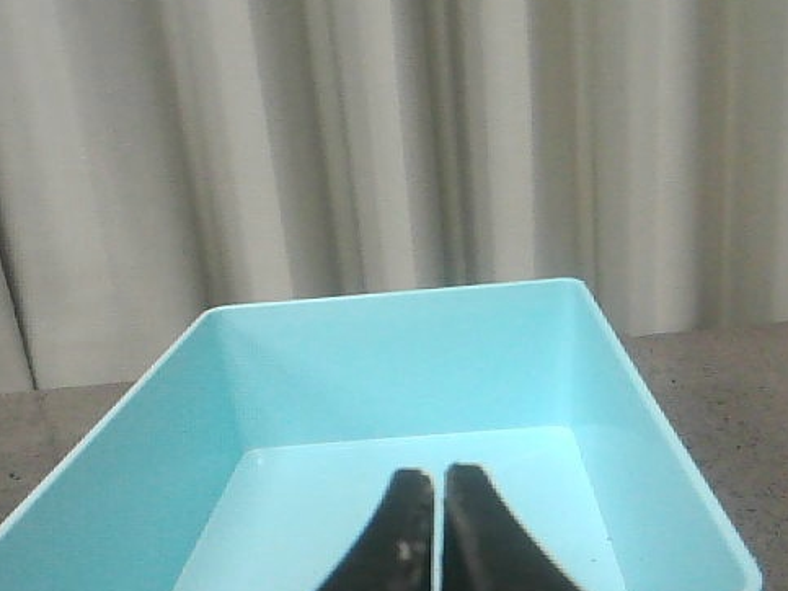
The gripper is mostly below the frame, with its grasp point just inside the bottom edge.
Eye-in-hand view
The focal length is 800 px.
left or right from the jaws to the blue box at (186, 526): left
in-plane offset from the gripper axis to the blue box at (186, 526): left 4.9 inches, then down 6.7 inches
